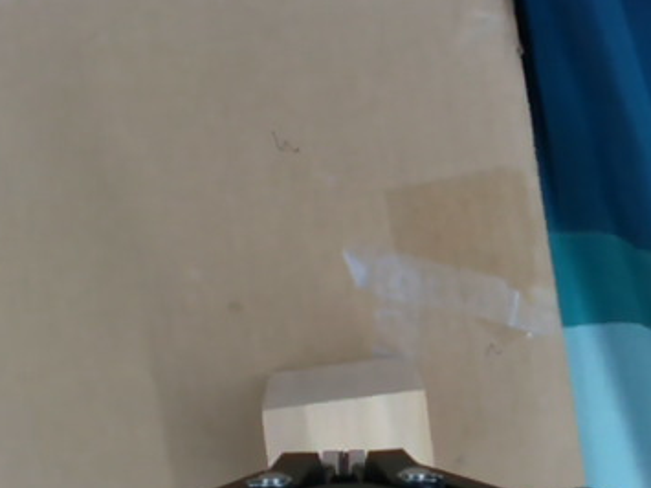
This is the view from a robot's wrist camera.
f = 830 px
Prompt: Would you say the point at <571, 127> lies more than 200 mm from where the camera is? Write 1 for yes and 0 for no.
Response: 1

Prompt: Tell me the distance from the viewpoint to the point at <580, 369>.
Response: Roughly 36.2 cm.

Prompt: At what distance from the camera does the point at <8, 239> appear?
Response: Roughly 35.3 cm.

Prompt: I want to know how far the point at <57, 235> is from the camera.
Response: Roughly 35.3 cm.

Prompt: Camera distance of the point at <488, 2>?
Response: Roughly 34.7 cm.

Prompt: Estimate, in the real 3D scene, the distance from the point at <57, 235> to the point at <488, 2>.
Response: Roughly 20.6 cm.

